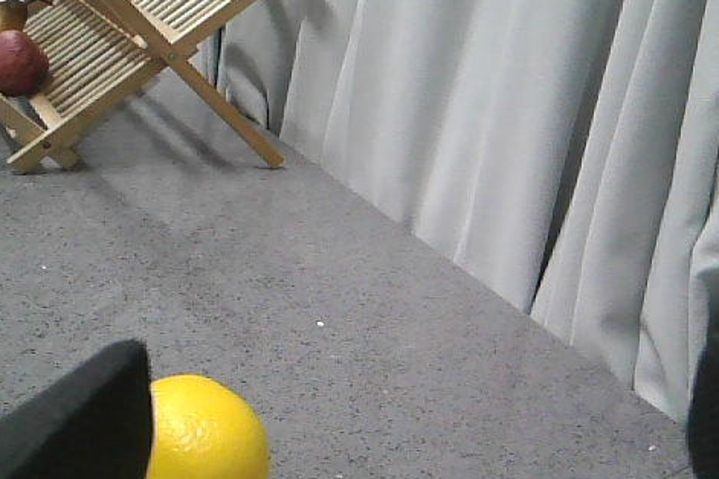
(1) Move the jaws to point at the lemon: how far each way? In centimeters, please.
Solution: 9.9 cm to the left and 16.6 cm down should do it.
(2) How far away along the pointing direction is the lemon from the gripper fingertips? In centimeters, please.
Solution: Estimated 16.9 cm.
